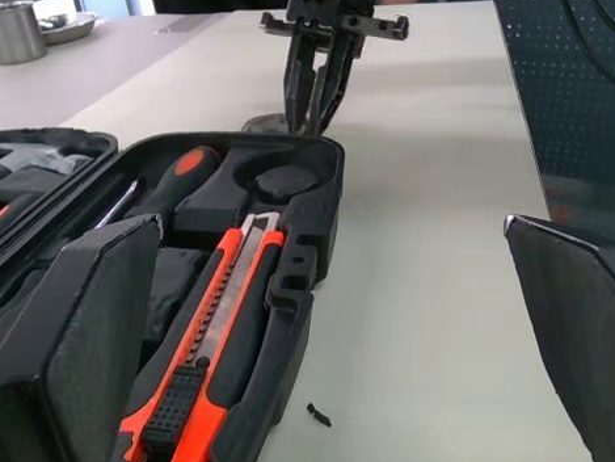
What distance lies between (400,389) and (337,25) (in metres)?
0.209

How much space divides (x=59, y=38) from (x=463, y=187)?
2.201ft

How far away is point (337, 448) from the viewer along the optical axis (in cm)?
16.9

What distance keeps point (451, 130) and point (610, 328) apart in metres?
0.305

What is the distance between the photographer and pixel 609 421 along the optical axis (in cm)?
7.3

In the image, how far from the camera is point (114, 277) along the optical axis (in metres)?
0.078

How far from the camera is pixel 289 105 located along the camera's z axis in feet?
1.089

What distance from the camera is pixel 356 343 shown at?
20.5cm

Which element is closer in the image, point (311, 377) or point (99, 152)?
point (311, 377)

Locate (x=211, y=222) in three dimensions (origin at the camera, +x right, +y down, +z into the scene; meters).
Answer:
(-0.048, -0.004, 0.256)

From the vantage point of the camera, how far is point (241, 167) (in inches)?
11.77

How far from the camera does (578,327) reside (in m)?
0.080

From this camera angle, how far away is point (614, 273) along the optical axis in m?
0.072

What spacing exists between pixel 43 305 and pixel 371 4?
0.292m

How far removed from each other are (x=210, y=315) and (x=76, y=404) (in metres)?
0.139

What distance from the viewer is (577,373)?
80 mm

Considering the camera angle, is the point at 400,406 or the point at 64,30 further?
the point at 64,30

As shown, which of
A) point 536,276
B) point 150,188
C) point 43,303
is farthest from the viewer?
point 150,188

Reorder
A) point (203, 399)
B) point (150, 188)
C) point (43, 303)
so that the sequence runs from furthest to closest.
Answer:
1. point (150, 188)
2. point (203, 399)
3. point (43, 303)

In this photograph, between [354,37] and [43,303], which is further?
[354,37]

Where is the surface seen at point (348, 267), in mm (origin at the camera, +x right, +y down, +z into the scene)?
(19, 17, 244)

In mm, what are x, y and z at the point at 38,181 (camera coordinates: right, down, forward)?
(-159, -29, 299)

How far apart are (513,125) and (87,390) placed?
0.351 metres
